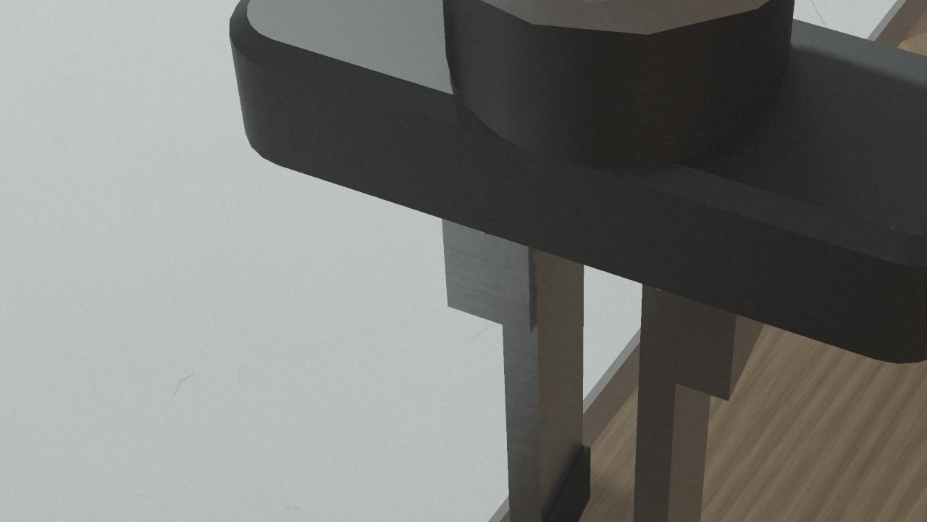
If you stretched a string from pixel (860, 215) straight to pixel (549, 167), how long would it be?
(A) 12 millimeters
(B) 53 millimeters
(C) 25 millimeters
B
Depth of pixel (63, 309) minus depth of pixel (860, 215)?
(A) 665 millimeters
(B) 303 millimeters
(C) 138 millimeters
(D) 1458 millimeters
B
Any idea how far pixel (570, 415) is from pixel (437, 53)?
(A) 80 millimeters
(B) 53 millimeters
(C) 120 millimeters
C
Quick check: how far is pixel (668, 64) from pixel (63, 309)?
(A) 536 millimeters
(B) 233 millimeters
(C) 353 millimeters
C
